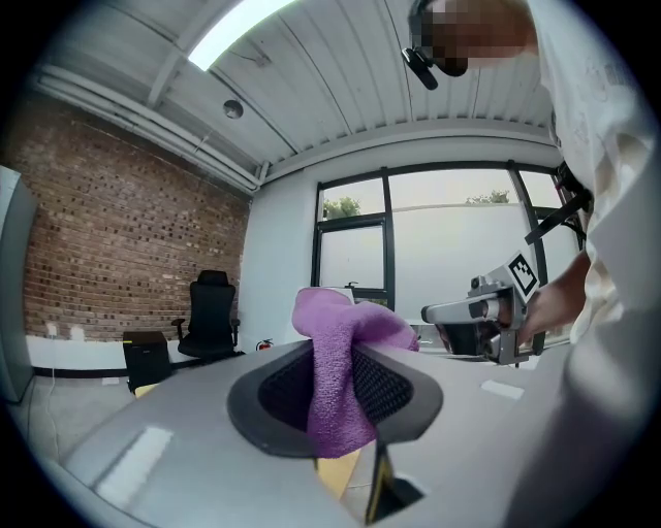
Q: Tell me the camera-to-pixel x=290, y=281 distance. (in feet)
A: 5.6
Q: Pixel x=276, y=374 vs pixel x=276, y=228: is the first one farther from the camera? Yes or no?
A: no
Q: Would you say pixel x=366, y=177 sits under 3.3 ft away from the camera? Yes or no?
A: no
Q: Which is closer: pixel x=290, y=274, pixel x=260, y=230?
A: pixel x=290, y=274
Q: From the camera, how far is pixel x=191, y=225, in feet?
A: 4.9
